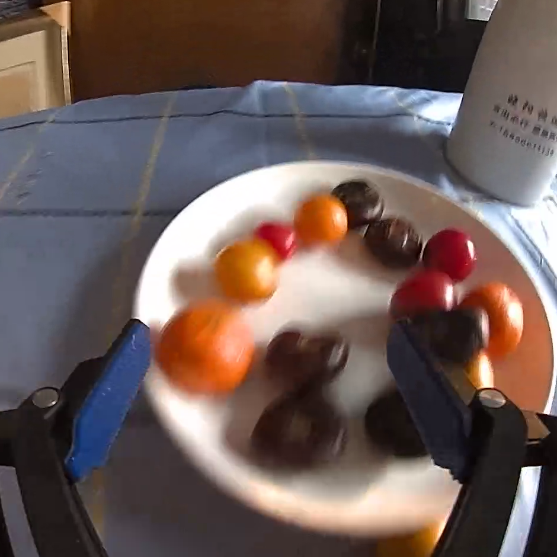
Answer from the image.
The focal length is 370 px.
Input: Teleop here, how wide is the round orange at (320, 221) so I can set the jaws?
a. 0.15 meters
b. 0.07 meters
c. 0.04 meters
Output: c. 0.04 meters
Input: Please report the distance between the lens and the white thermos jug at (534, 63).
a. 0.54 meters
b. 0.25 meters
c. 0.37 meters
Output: b. 0.25 meters
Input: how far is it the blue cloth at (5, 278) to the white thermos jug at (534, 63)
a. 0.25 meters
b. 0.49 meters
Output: b. 0.49 meters
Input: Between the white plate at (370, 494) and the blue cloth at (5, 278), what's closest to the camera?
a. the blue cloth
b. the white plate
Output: b. the white plate
